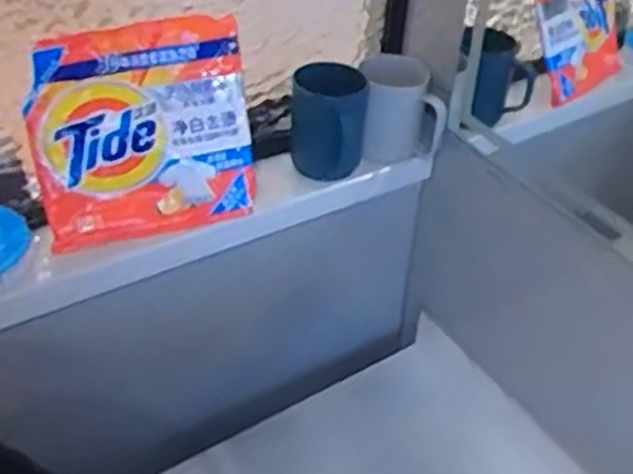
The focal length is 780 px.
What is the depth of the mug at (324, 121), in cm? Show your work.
Opposite edges: (330, 61), (321, 181)
Actual span ≈ 13.9 cm
Span in pixels = √((330 − 321)² + (181 − 61)²) = 120 px
Distance from the camera = focal length × actual span / span in pixels = 780 × 13.9 / 120 = 90.3 cm
